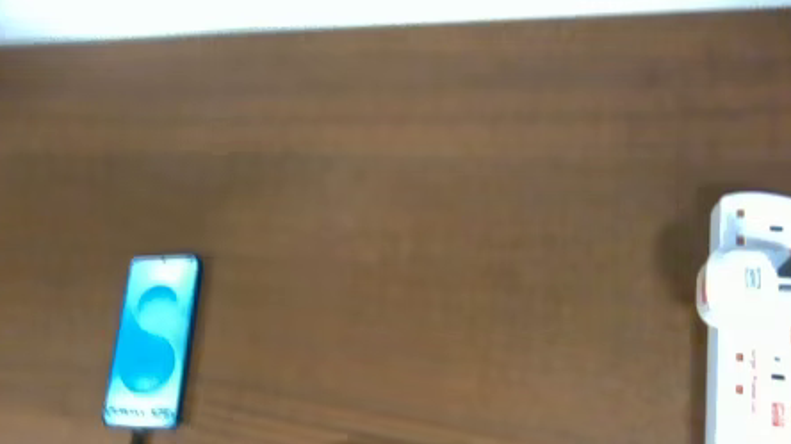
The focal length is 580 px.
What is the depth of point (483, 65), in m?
0.543
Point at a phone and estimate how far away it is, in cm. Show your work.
Location: (159, 305)
Endpoints: (140, 426), (166, 255)
Span in pixels = sqrt((166 - 140)^2 + (426 - 255)^2) = 173 px
Actual span ≈ 15.8 cm
Depth = focal length * actual span / span in pixels = 580 * 15.8 / 173 = 53.0 cm
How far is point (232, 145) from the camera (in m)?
0.581
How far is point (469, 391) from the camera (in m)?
0.451
